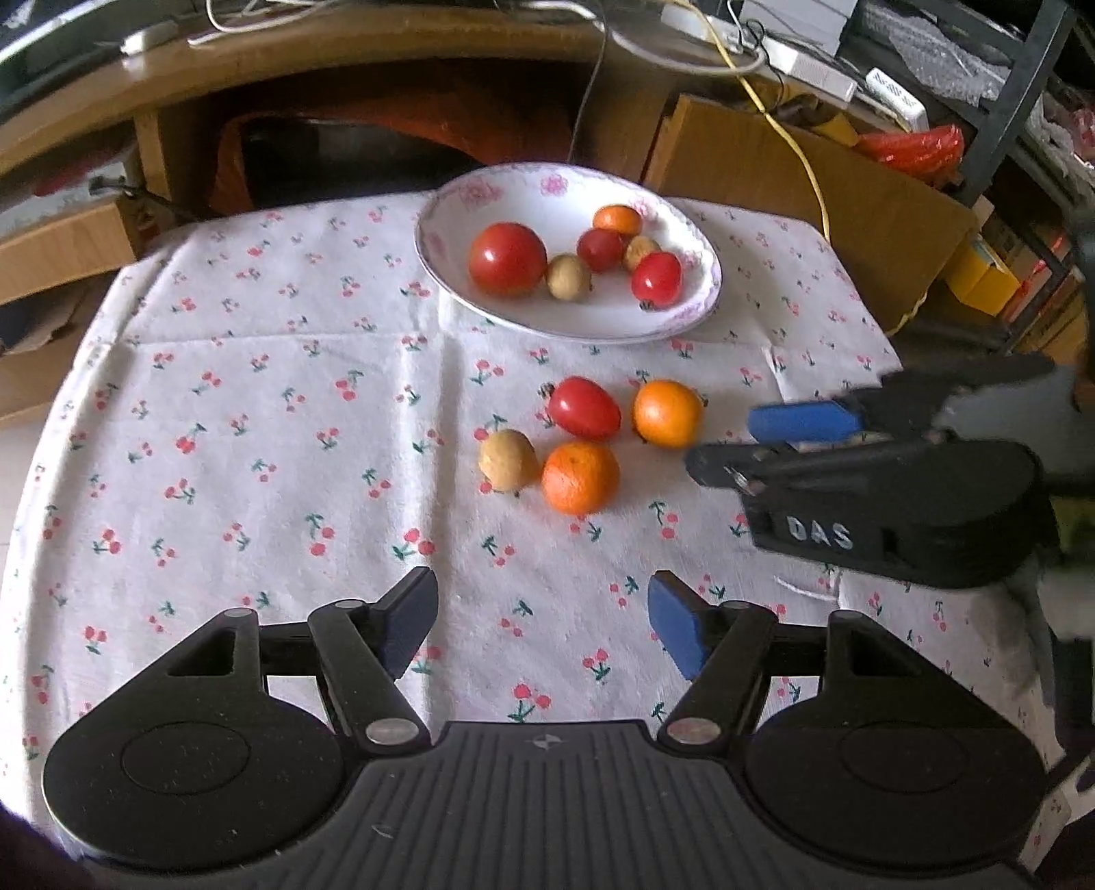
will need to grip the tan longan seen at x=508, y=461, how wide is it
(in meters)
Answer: 0.023 meters
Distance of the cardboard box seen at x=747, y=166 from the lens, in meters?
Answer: 0.345 meters
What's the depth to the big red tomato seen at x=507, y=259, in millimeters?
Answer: 245 millimeters
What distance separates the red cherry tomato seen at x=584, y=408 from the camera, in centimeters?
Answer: 22.4 centimeters
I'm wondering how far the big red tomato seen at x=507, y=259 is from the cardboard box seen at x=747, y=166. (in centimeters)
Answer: 25.3 centimeters
